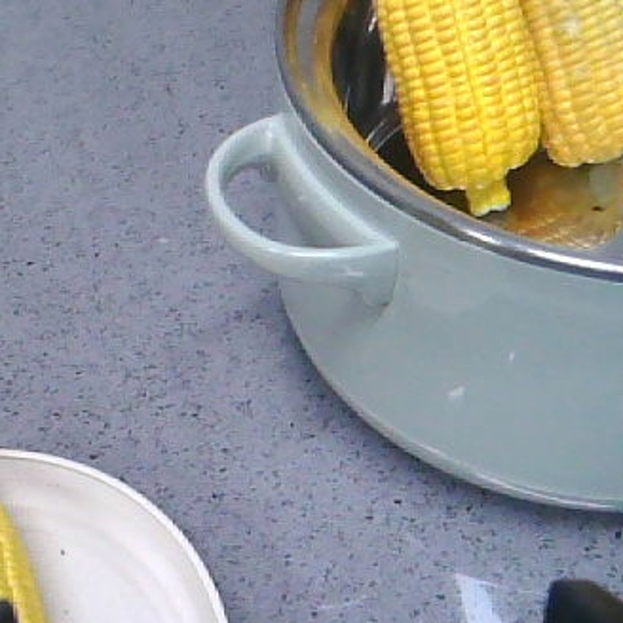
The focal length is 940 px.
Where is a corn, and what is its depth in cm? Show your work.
Position in the image: (460, 56)
Edges: (401, 114), (536, 81)
Span in pixels = sqrt((536 - 401)^2 + (114 - 81)^2) = 139 px
Real span ≈ 4.9 cm
Depth = focal length * real span / span in pixels = 940 * 4.9 / 139 = 33.1 cm
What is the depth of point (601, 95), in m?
0.350
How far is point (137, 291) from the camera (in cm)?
43.6
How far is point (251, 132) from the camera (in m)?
0.307
